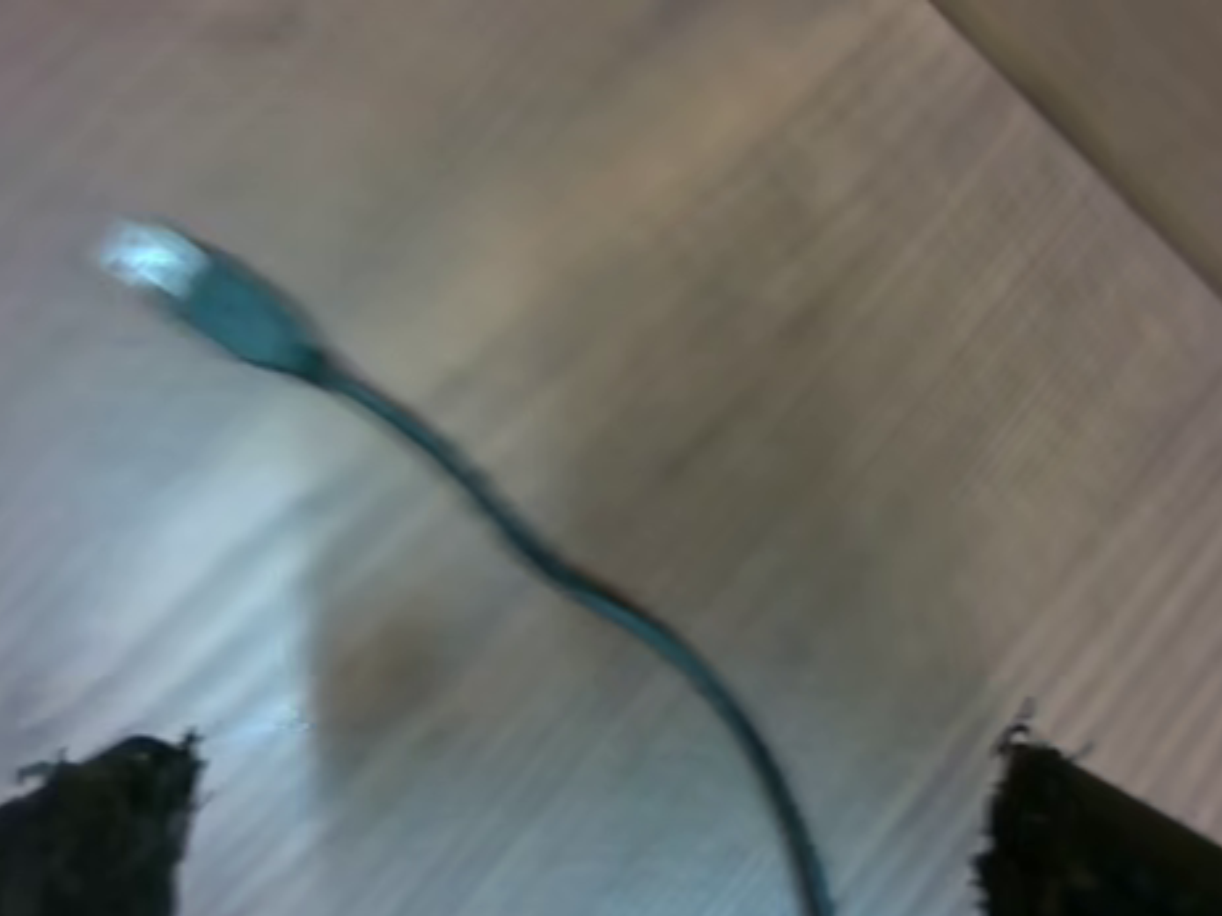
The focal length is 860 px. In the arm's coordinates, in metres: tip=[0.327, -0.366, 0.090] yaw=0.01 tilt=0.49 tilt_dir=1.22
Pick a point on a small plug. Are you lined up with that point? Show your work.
Small plug: at (170, 265)
Spot straight below the gripper: (521, 638)
Error right in the image: about -0.075 m
Error up in the image: about 0.080 m
Image right, in the arm's axes = (cos(yaw), sin(yaw)) = (cos(0.01), sin(0.01)) = (1.000, 0.010)
Image up, in the arm's axes = (-sin(yaw), cos(yaw)) = (-0.010, 1.000)
Move = error right * image right + error up * image up = -0.075 * (1.000, 0.010) + 0.080 * (-0.010, 1.000) = (-0.076, 0.079) m
New position = tip + move = (0.327, -0.366) + (-0.076, 0.079) = (0.251, -0.287) m
Length of the move = sqrt((-0.076)^2 + 0.079^2) = 0.110 m
Lined up (within 0.02 m)? 0.110 >= 0.02, so no
